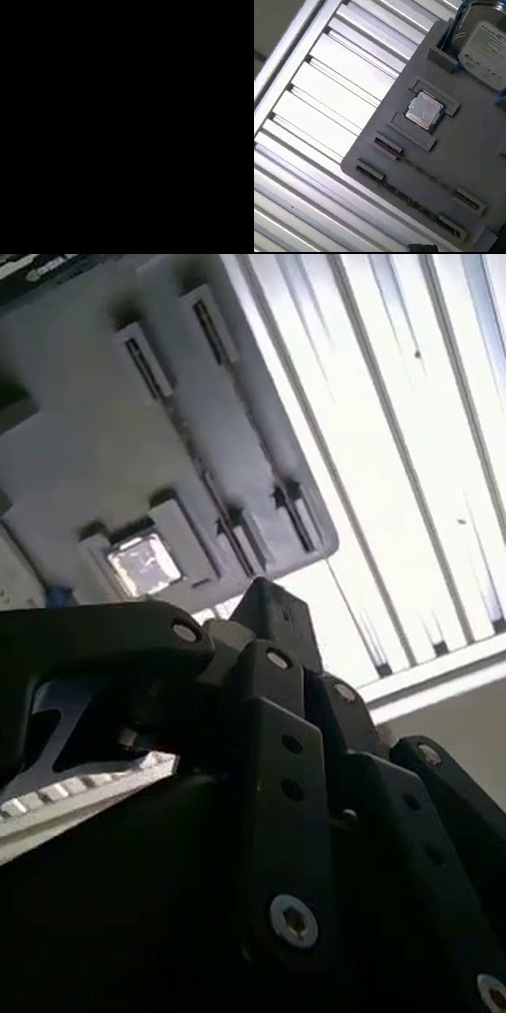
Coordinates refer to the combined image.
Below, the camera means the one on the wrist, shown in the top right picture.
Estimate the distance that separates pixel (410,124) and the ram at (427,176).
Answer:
2.4 inches
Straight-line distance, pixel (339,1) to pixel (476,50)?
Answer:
6.9 inches
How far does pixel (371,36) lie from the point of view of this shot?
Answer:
15.0 inches
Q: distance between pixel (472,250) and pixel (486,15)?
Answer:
9.9 inches
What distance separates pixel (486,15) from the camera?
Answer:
9.5 inches
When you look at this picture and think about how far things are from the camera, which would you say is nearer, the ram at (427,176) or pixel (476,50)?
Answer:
pixel (476,50)
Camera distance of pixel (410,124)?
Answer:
14.0 inches
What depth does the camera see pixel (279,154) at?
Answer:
14.9 inches
